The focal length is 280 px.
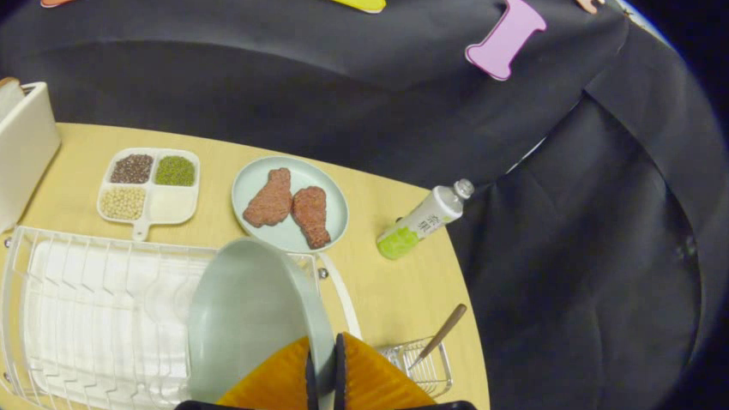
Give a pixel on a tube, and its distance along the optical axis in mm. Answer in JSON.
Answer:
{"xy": [422, 219], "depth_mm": 432}

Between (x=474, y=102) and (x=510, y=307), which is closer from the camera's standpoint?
(x=474, y=102)

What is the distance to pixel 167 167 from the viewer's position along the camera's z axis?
0.379 m

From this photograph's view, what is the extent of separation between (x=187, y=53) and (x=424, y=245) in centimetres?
67.4

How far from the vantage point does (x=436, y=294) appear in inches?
20.15

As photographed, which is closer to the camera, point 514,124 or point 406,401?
point 406,401

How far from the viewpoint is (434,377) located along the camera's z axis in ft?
1.222

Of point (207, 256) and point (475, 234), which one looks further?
point (475, 234)

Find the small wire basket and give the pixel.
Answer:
(422, 367)

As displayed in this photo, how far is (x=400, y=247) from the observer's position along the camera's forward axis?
19.02 inches

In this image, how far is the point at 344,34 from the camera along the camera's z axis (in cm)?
44.0

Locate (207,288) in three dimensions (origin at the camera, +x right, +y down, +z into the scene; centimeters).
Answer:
(-13.7, 8.3, 20.5)

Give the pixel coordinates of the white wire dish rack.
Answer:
[91, 323]

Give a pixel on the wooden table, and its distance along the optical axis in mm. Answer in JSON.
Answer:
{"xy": [399, 289], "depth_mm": 473}

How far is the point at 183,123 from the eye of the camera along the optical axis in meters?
0.488

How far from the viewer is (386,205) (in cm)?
62.5

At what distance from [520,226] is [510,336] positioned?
1.466 ft

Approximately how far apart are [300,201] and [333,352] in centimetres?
37.4

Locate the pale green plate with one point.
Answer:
(249, 316)

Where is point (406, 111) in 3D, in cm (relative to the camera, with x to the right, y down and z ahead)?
(10.6, -26.4, 63.7)

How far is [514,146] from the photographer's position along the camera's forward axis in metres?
0.783

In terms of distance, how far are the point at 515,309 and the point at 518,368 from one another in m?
0.271

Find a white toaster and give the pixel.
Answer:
(6, 153)
